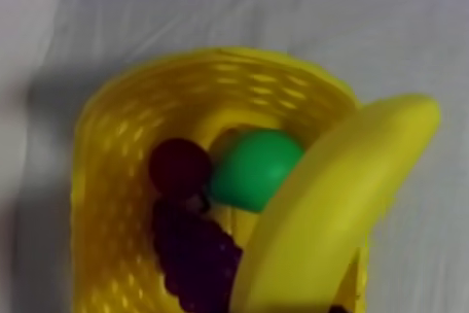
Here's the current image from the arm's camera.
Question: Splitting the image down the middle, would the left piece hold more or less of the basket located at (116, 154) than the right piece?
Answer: more

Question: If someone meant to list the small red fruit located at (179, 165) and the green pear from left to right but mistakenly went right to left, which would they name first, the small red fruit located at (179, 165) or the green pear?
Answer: the green pear

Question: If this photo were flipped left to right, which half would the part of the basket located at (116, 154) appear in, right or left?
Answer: right

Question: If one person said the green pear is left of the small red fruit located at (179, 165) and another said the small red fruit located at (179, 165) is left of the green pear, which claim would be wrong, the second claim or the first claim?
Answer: the first claim

